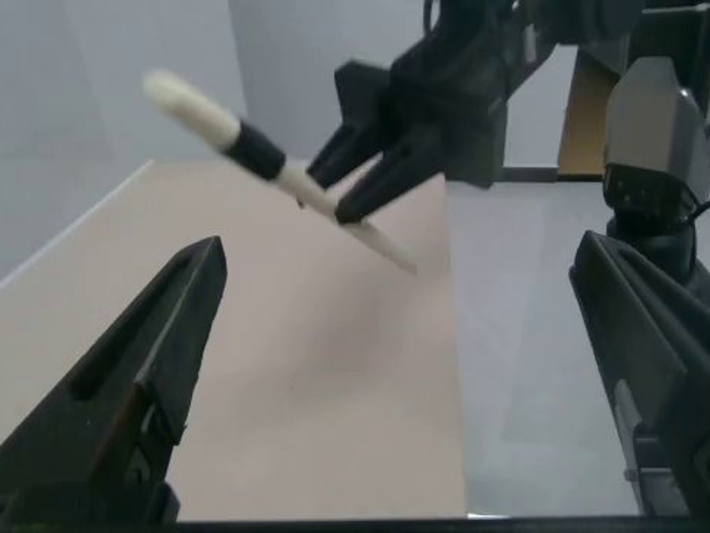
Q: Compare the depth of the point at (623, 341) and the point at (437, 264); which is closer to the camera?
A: The point at (623, 341).
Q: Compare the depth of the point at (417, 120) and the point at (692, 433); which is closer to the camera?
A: The point at (692, 433).
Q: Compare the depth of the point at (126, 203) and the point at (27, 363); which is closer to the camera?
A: The point at (27, 363).
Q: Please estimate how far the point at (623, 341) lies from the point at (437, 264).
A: 576 mm.
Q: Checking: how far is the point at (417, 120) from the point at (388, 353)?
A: 287 mm.
